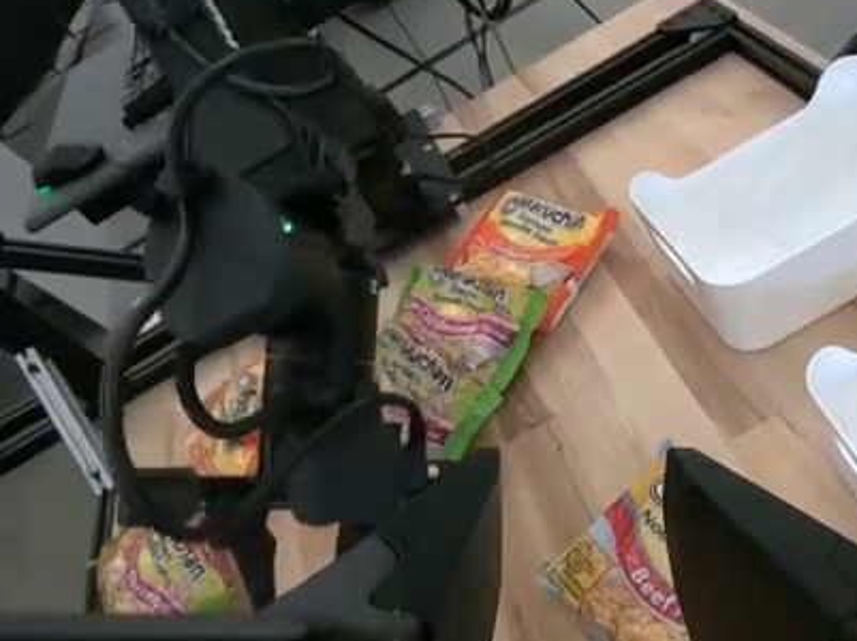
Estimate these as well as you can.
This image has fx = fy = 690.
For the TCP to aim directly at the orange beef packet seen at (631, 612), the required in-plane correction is 1.9 inches right and 7.7 inches down.
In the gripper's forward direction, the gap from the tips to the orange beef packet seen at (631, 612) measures 7.8 inches.
